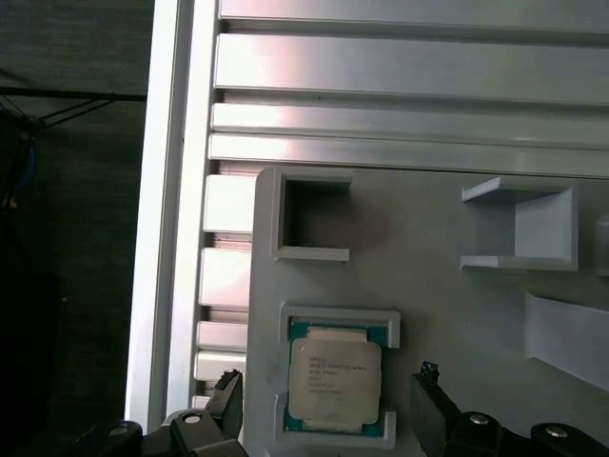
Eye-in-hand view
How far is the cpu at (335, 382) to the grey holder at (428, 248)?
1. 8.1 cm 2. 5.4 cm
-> 1. 8.1 cm
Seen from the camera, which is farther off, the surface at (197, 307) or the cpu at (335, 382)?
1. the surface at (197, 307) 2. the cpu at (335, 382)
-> 1. the surface at (197, 307)
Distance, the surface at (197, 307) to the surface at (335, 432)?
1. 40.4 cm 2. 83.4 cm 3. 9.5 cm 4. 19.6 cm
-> 3. 9.5 cm
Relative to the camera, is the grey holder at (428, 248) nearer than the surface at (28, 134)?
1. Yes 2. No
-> 1. Yes
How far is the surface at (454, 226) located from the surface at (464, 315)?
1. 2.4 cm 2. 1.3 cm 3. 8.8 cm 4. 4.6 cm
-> 4. 4.6 cm
